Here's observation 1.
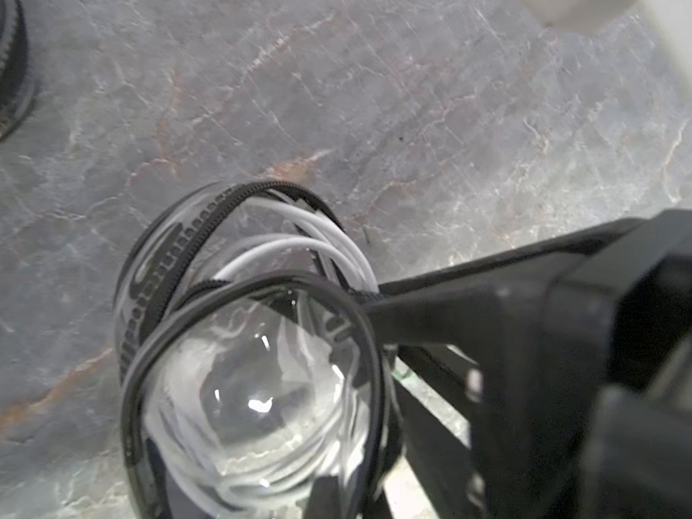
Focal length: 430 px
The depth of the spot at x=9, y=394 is fifteen centimetres.
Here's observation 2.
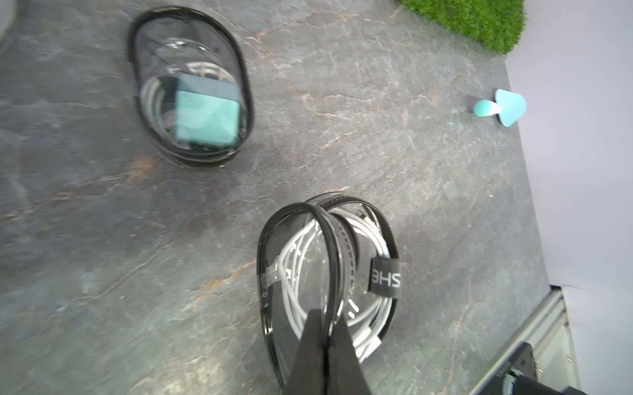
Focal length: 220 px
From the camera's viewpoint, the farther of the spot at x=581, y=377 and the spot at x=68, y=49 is the spot at x=581, y=377.
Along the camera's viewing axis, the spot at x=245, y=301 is nineteen centimetres out.
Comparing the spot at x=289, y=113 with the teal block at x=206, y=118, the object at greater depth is the spot at x=289, y=113.
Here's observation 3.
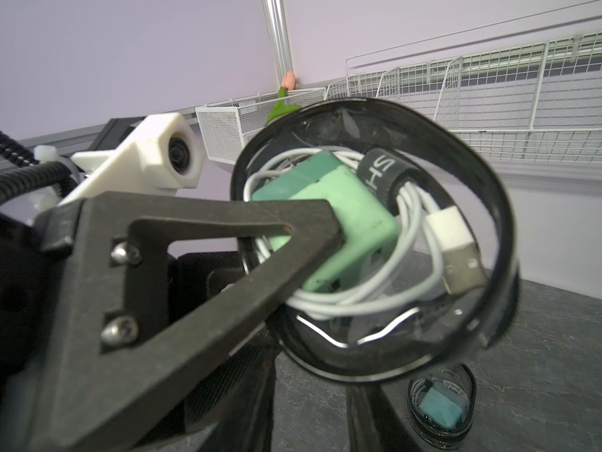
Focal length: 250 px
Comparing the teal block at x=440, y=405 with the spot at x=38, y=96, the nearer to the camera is the teal block at x=440, y=405.
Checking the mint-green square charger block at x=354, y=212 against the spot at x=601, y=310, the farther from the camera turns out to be the spot at x=601, y=310.
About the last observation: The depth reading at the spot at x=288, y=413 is thirty-eight centimetres.
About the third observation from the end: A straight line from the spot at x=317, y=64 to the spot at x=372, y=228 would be eight centimetres long.
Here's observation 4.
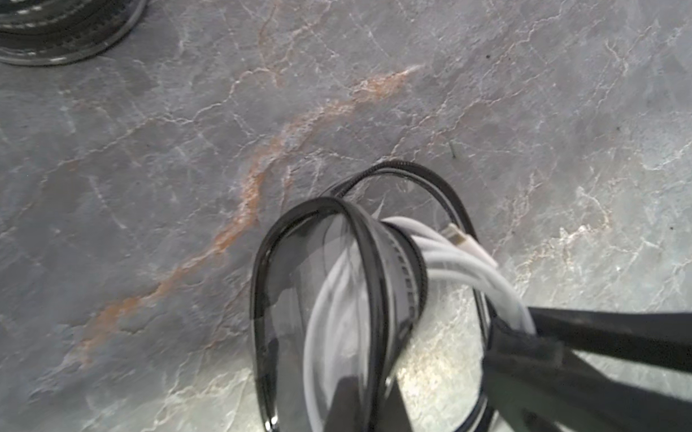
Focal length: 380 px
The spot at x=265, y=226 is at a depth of sixteen centimetres.
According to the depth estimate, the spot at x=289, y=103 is sixteen centimetres from the camera.
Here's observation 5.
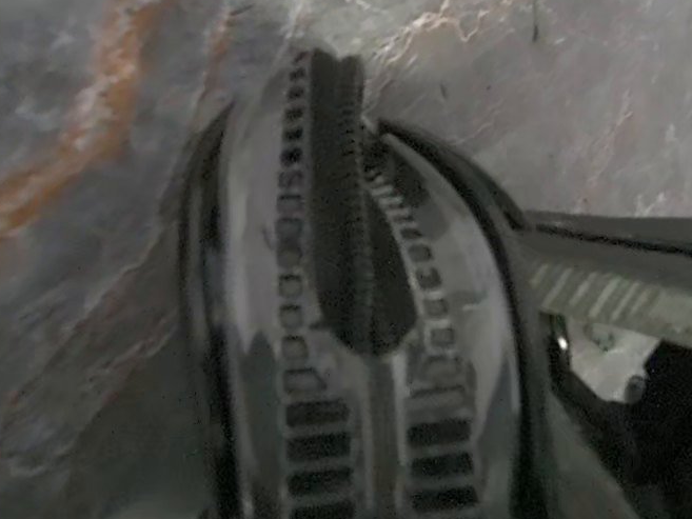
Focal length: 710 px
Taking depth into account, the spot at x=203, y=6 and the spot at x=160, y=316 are four centimetres apart.
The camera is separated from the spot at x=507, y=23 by fifteen centimetres.
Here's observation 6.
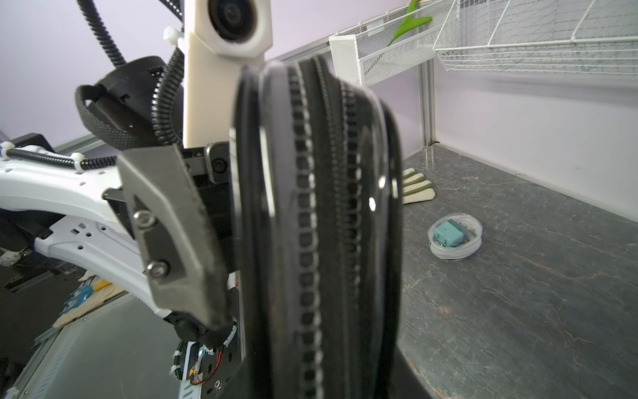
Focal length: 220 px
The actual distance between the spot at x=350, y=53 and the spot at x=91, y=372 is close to eighty-seven centimetres.
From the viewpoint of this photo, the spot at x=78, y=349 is fifty-five centimetres away.
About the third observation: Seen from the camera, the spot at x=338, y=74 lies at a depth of fifty-nine centimetres.
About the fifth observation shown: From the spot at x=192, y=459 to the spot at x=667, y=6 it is seventeen centimetres.
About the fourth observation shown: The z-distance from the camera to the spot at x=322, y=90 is seventeen centimetres.
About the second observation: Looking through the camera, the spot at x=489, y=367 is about thirty-five centimetres away.
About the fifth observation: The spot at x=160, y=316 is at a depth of eleven centimetres.
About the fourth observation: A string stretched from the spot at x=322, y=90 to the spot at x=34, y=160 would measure eleven centimetres.
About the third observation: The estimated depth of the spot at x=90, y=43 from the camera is forty-one centimetres.
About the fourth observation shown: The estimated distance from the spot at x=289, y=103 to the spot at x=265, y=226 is five centimetres.
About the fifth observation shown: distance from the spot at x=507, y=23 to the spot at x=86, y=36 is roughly nine centimetres
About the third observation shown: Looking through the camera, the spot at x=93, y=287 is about six centimetres away.
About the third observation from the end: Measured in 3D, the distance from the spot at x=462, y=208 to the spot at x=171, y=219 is thirteen centimetres.
